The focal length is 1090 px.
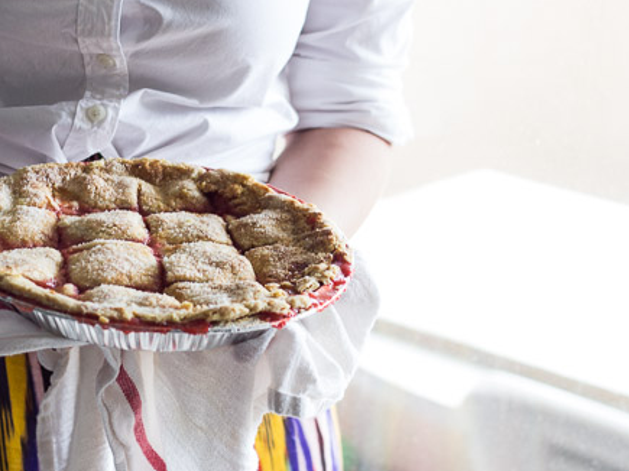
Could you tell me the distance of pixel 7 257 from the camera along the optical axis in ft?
2.28

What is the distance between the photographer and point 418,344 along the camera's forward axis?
5.27 ft

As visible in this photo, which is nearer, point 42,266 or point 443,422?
point 42,266

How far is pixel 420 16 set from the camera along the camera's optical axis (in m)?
1.56

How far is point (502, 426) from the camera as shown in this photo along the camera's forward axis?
154 centimetres

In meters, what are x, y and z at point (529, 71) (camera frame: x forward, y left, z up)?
(1.46, -0.28, 0.22)

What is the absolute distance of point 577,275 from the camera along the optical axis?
145cm

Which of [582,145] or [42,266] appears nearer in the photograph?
[42,266]

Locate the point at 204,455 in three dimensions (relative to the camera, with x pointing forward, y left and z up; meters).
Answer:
(0.73, 0.07, -0.15)

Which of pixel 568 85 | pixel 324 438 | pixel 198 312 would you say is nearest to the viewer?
pixel 198 312

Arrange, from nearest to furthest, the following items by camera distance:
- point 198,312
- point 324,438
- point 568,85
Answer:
point 198,312, point 324,438, point 568,85

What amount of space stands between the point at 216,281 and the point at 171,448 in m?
0.12

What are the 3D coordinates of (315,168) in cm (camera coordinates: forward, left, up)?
(96, 0, 6)

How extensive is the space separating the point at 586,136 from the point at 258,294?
2.79ft

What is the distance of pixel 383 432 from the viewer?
168cm

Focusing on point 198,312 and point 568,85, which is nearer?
point 198,312

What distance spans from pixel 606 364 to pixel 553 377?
0.26 ft

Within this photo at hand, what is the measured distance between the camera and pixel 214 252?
0.75 metres

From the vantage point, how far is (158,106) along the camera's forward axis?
0.89m

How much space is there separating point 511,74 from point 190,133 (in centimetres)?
69

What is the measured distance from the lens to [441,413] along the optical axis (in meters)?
1.62

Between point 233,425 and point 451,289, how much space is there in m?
0.89

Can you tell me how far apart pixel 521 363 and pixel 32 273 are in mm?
967
